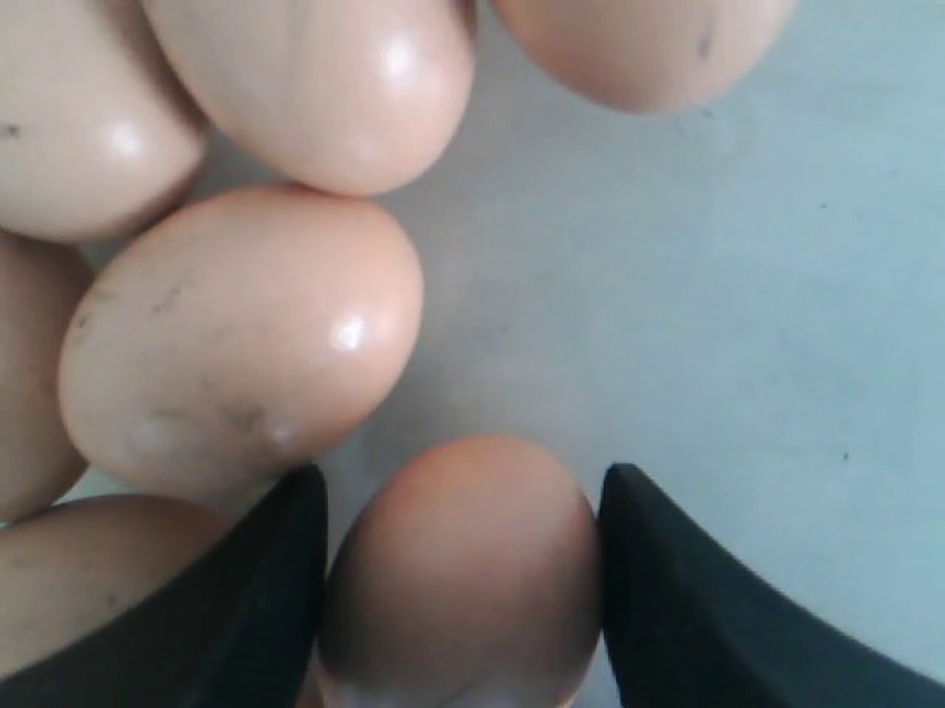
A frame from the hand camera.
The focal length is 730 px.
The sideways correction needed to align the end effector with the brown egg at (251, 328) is 26 mm to the left.
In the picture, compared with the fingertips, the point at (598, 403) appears higher.
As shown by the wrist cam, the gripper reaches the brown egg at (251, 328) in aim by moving up.
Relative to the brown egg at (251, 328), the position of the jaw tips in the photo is lower.
